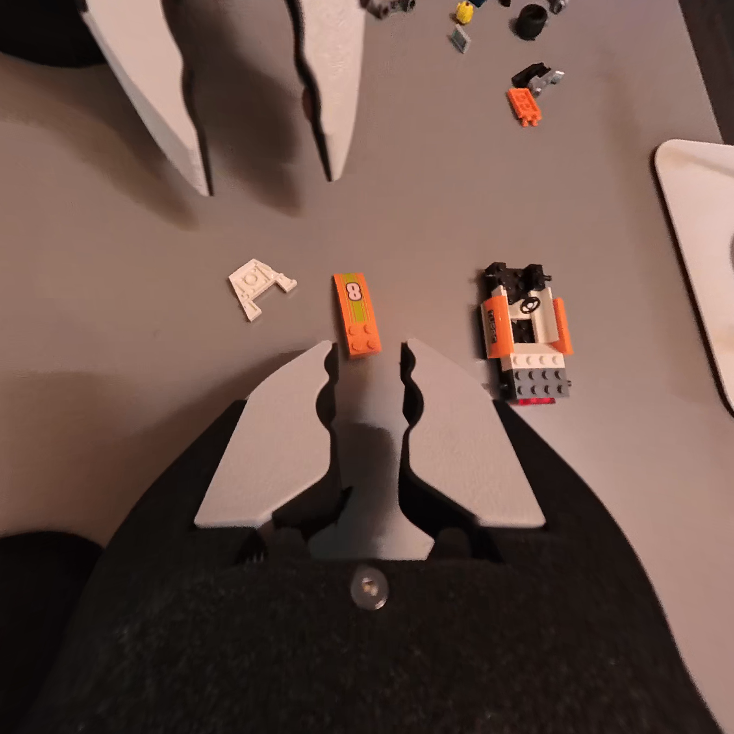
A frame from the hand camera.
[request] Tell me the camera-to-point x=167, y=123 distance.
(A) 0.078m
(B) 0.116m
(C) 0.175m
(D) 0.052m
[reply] (B)
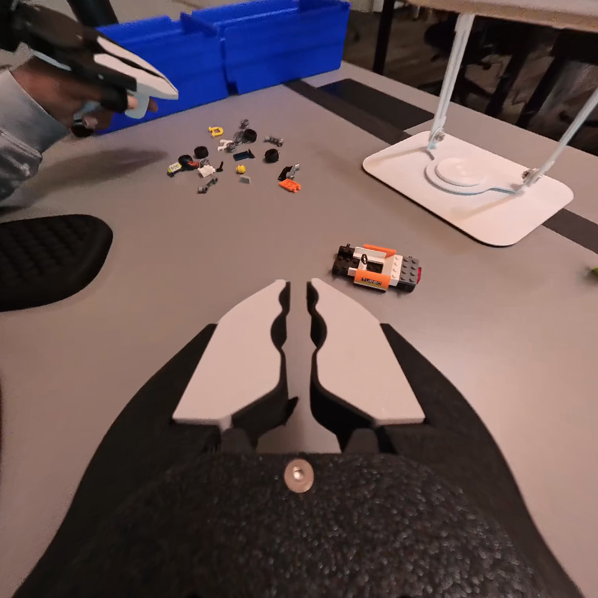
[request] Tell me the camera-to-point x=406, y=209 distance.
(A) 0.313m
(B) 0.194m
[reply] (A)
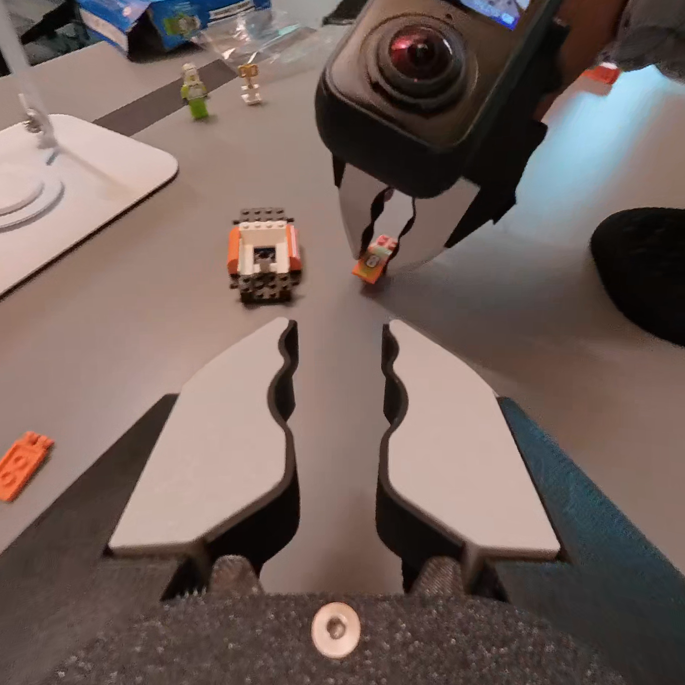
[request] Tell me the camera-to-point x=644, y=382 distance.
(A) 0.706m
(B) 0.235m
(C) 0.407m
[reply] (B)
